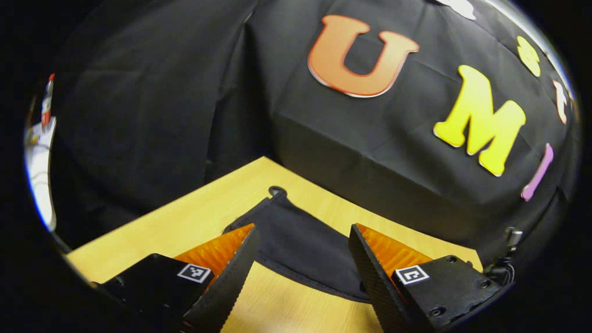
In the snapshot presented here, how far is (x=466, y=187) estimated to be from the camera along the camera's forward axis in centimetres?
37.9

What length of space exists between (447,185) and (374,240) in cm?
47.8

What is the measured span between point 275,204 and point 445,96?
0.521m

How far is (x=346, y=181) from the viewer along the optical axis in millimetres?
509

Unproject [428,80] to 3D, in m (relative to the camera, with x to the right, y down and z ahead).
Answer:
(0.329, -0.242, 0.331)

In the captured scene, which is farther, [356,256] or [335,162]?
[335,162]

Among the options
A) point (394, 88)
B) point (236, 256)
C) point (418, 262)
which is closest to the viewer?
point (418, 262)

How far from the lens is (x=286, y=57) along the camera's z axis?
16.34 inches

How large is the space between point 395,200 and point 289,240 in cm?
34.5

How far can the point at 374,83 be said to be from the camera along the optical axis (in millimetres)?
379

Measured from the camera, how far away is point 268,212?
14.43 inches

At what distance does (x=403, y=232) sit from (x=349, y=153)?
338 millimetres

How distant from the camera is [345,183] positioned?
515mm

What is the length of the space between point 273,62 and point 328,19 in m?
0.218

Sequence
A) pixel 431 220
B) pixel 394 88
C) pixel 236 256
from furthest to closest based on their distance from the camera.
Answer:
pixel 431 220 > pixel 394 88 > pixel 236 256

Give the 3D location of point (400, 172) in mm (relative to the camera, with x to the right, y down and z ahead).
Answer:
(277, 21, 437)

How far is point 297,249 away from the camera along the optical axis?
0.300 m

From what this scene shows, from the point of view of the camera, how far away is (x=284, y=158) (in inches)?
22.00

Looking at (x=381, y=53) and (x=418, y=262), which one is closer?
(x=418, y=262)

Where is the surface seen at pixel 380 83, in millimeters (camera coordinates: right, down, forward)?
(202, -228, 375)

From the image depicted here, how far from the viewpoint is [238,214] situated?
337mm

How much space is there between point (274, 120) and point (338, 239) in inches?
15.11

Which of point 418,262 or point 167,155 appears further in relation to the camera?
point 167,155
